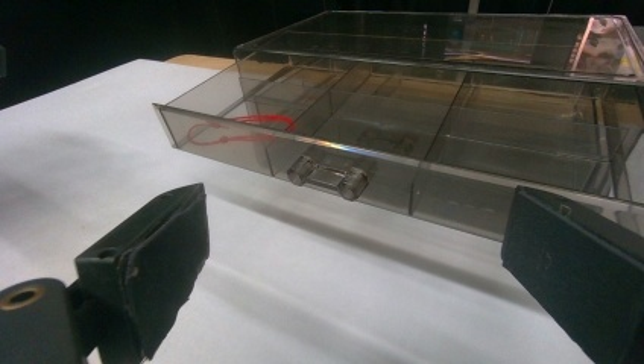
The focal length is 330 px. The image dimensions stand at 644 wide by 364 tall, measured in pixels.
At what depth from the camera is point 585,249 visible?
67 millimetres

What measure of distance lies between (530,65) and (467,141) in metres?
0.11

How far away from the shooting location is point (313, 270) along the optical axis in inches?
8.01

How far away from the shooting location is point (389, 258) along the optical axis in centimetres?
20.6

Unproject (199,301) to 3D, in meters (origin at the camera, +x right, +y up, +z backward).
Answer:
(-0.072, -0.071, -0.194)

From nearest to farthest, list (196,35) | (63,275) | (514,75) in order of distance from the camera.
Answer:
(514,75), (63,275), (196,35)

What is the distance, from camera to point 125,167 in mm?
319

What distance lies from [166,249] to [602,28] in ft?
0.94

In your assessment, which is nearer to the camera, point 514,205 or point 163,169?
point 514,205

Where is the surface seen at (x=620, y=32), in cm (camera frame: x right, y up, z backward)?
(18.4, 9.2, -20.3)

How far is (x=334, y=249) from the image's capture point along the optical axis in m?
0.21

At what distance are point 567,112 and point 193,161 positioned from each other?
0.945 ft

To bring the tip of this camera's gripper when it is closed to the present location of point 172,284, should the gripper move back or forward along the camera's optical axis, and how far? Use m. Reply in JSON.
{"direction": "back", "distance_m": 0.040}

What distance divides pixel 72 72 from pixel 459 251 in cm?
107.6

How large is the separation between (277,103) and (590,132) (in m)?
0.18

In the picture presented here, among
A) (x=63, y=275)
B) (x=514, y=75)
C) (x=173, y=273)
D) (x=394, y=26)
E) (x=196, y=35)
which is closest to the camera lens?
(x=173, y=273)

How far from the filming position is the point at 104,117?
0.42 m

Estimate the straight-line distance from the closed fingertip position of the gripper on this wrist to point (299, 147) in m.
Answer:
0.04

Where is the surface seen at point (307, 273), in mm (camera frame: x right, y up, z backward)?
(-9, -57, -202)

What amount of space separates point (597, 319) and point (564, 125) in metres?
0.12

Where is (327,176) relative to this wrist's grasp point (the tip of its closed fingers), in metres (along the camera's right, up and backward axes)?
(-0.006, 0.009, -0.029)

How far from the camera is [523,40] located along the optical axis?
0.793 feet

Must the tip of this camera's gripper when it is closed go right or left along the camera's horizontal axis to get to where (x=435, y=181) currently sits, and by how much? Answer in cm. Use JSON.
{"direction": "right", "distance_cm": 3.3}

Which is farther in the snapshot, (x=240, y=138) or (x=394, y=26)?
(x=394, y=26)

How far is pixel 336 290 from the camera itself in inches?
7.53

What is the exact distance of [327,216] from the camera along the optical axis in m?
0.24

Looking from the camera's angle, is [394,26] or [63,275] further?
[394,26]
